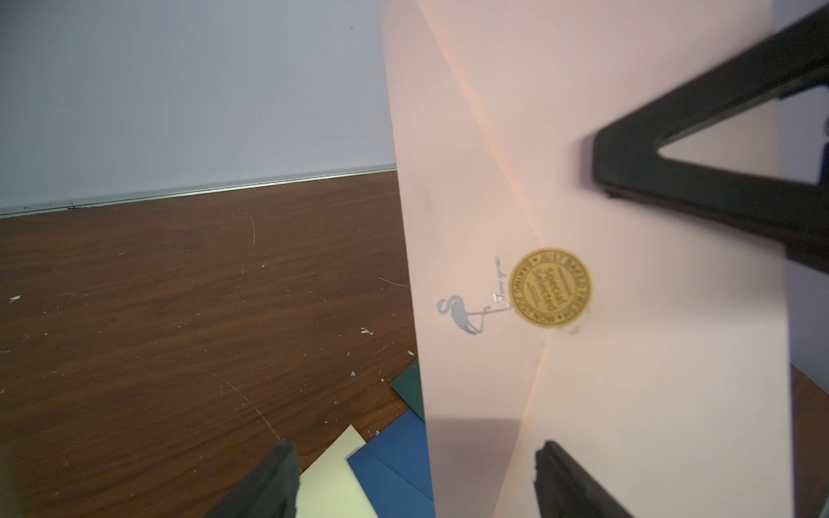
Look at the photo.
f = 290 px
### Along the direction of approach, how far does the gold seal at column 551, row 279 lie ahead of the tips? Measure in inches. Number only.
1

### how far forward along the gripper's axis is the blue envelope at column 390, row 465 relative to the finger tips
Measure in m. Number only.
0.11

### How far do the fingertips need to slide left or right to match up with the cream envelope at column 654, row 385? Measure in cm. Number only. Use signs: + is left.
-8

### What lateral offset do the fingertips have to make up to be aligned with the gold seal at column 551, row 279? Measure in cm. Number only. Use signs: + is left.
-5

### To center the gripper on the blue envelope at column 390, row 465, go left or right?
left

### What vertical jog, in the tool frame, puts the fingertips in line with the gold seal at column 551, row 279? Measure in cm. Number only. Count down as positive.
-4

